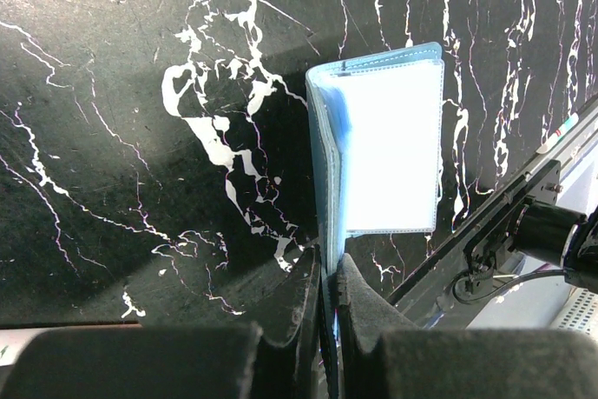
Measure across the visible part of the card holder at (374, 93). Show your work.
Physical span ≈ 8.5 cm
Opposite edges: (373, 54), (388, 232)
Span in pixels = √((388 - 373)² + (232 - 54)²) = 179 px
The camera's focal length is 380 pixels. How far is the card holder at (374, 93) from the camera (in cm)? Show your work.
Depth = focal length · physical span / span in pixels = 380 · 8.5 / 179 = 18.0 cm
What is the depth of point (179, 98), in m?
0.156
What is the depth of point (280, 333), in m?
0.071
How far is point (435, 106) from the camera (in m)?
0.170
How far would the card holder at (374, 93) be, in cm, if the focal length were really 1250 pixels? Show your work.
Depth = focal length · physical span / span in pixels = 1250 · 8.5 / 179 = 59.4 cm
